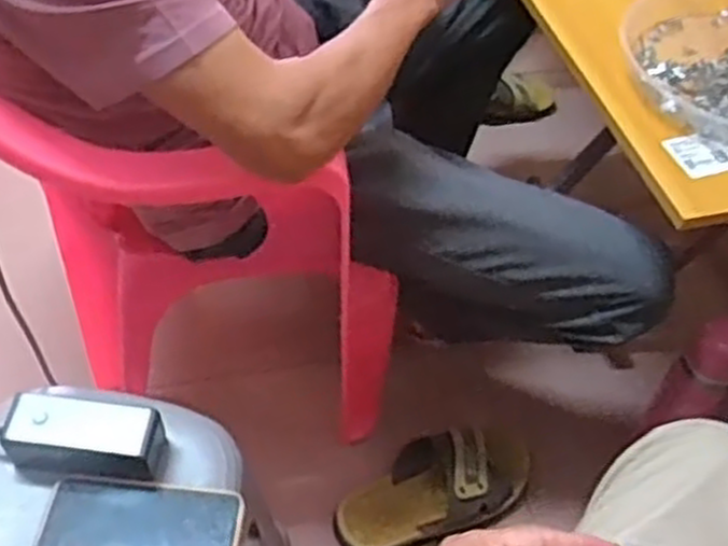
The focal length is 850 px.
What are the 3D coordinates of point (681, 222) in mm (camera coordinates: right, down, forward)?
(271, -44, 744)

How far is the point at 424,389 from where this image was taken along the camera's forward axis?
1.157 metres

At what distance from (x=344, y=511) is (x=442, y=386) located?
0.222 meters

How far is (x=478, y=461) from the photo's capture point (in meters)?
1.073

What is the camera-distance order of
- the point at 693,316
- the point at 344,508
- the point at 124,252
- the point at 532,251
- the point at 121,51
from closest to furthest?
1. the point at 121,51
2. the point at 532,251
3. the point at 124,252
4. the point at 344,508
5. the point at 693,316

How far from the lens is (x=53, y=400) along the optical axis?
744 mm

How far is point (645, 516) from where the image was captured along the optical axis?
590 millimetres

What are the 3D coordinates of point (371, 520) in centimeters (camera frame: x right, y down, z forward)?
(0.8, 29.8, 103.9)

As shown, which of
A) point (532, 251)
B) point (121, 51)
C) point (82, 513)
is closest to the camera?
point (121, 51)

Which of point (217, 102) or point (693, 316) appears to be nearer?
point (217, 102)

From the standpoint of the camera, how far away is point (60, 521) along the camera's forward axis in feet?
2.381

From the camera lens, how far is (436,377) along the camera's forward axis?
116.4 cm

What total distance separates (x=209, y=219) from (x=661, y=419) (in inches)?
23.03

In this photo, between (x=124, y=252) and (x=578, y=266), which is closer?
(x=578, y=266)

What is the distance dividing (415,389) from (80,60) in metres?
0.670

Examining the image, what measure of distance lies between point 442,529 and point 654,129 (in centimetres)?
51.8

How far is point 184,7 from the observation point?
63.1 cm

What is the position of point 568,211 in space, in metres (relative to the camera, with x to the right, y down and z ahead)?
(0.206, -0.062, 0.873)

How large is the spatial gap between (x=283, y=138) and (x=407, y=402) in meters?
0.566

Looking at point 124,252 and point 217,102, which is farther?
point 124,252

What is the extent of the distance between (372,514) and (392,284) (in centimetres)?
29.1

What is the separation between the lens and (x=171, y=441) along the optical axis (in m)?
0.788

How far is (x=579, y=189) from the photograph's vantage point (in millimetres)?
1385
